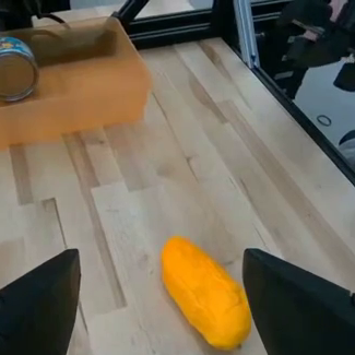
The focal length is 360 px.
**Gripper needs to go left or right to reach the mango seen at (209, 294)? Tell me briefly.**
Going by the photo, right.

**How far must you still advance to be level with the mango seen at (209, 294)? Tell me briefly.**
About 16.5 centimetres, forward only.

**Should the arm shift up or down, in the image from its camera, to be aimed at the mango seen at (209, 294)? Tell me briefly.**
The gripper should go down.

